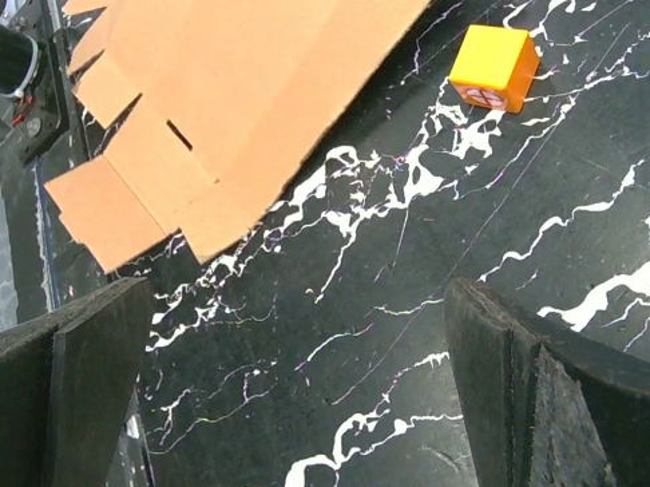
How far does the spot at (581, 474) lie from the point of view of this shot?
81 millimeters
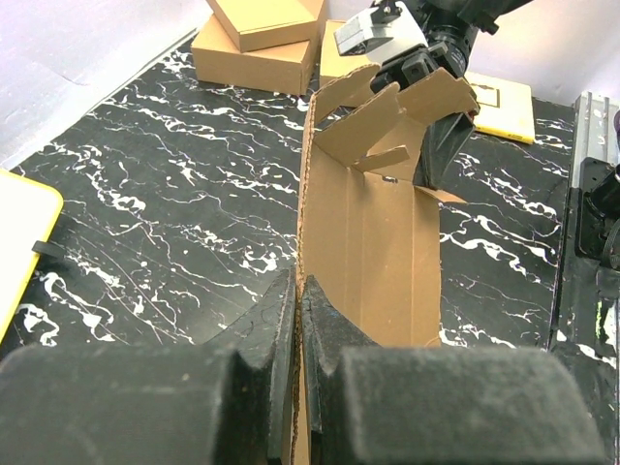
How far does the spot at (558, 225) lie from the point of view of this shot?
509 millimeters
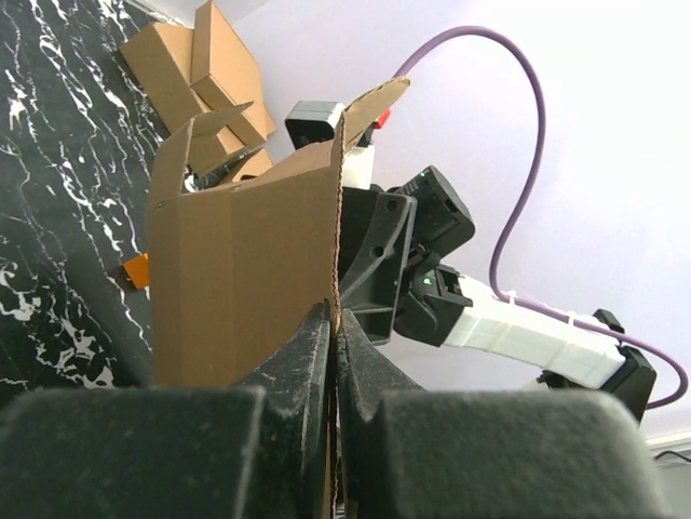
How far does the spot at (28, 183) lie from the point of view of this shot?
353 millimeters
